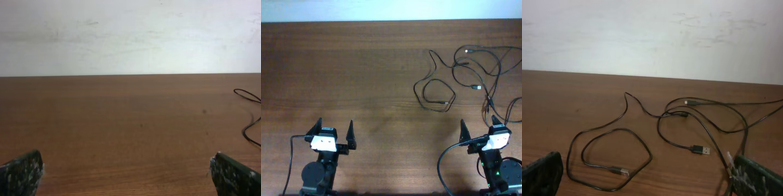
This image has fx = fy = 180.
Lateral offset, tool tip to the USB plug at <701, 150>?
9.7 centimeters to the right
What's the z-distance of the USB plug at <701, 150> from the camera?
Around 32.6 centimeters
